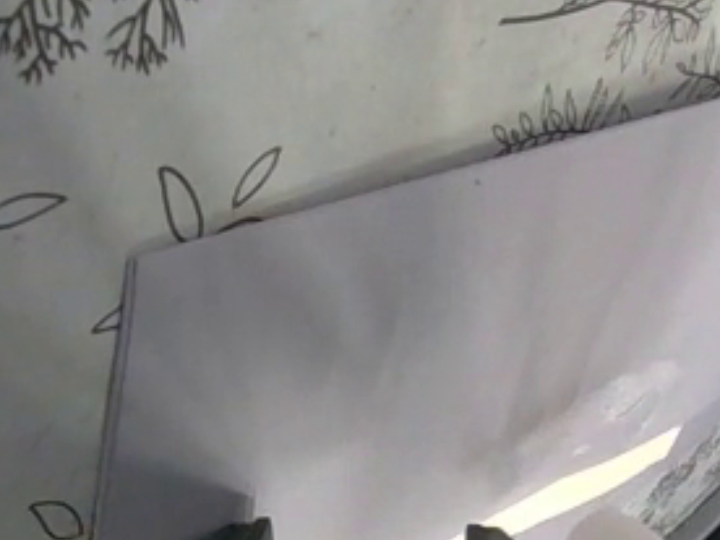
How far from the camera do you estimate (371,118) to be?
0.119m

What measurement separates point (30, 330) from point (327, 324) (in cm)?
4.2

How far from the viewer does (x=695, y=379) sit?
28.1cm

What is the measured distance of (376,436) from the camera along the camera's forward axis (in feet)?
0.522

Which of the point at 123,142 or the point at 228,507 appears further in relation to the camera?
the point at 228,507

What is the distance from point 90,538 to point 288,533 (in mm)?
40

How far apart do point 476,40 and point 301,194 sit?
26 mm

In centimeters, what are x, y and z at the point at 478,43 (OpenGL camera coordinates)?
(1.3, 2.4, -12.6)

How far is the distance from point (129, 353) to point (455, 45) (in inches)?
1.87

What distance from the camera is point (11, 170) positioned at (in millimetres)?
87

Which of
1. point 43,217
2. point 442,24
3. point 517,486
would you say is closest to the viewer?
point 43,217

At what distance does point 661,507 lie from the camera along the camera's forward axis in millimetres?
351

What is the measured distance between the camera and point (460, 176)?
136 millimetres

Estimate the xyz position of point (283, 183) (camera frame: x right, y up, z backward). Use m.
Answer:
(-0.008, 0.008, -0.113)

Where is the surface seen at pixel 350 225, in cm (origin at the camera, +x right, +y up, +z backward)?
(-0.1, 0.5, -12.5)

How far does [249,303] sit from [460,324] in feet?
0.156

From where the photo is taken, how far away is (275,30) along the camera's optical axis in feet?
0.331

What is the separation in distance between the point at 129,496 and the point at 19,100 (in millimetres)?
54

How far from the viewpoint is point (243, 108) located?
103mm

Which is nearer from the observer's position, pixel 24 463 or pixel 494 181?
pixel 24 463

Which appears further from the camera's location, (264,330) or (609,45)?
(609,45)

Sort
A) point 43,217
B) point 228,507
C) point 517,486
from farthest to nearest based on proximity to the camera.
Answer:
point 517,486 > point 228,507 > point 43,217

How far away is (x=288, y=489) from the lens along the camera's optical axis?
0.148 metres
